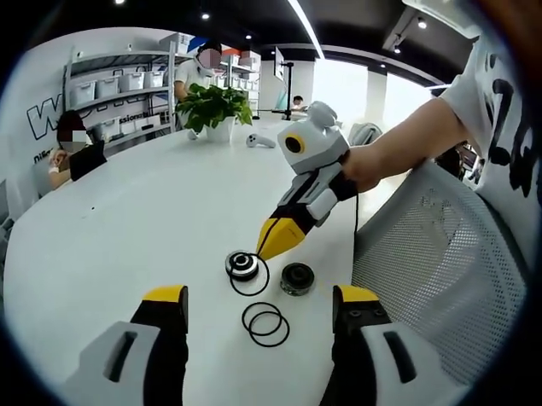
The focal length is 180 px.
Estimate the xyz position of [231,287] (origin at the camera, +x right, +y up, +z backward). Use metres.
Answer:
(-0.049, -0.107, -0.207)

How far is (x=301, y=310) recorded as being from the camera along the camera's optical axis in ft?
0.608

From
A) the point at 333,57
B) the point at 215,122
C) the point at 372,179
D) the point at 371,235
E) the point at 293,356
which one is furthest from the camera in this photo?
the point at 333,57

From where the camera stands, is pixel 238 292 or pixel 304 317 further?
pixel 238 292

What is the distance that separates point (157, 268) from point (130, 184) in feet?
1.221

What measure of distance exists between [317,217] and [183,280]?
19.0 cm

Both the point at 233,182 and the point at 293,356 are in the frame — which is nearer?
the point at 293,356

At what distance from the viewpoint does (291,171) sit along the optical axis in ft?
1.789

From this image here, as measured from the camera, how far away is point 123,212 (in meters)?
0.312

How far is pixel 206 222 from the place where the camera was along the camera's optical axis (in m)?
0.315

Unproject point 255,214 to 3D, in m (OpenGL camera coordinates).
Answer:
(-0.030, -0.022, -0.346)

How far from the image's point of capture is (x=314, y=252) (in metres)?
0.270

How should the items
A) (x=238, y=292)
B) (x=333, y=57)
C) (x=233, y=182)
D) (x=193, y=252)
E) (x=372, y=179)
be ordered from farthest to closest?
(x=333, y=57), (x=233, y=182), (x=193, y=252), (x=372, y=179), (x=238, y=292)

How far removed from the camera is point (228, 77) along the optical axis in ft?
9.272

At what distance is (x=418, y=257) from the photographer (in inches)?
6.54

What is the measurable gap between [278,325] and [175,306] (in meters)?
0.136

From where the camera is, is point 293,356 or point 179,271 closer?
point 293,356

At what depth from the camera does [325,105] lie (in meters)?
0.191

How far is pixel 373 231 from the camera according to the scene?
0.284 metres

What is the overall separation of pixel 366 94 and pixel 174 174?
216.93 inches

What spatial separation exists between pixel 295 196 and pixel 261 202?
6.58 inches

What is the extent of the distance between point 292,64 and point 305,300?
7.342 ft

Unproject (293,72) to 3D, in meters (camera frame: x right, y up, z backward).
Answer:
(0.685, 3.960, -4.390)
